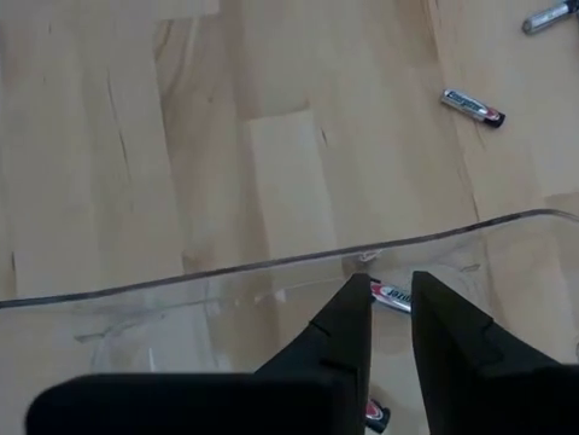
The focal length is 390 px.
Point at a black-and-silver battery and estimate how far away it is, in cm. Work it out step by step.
Pixel: (455, 98)
Edges: (443, 92), (502, 123)
Apparent size = √((502 - 443)² + (123 - 92)²) = 67 px
Physical size ≈ 4.3 cm
Depth = focal length · physical size / apparent size = 390 · 4.3 / 67 = 25.0 cm
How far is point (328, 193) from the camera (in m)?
0.245
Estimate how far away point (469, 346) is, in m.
0.065
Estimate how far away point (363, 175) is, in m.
0.249
